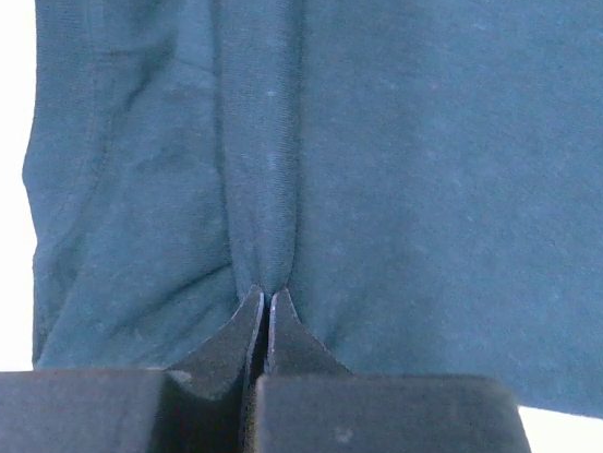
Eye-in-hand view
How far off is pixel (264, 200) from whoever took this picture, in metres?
about 0.146 metres
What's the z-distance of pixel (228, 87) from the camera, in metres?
about 0.149 metres
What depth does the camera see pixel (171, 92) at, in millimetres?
about 157 millimetres
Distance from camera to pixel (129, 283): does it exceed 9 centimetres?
yes
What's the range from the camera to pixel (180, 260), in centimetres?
about 15.6 centimetres
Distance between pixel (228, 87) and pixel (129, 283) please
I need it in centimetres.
about 7.9 centimetres
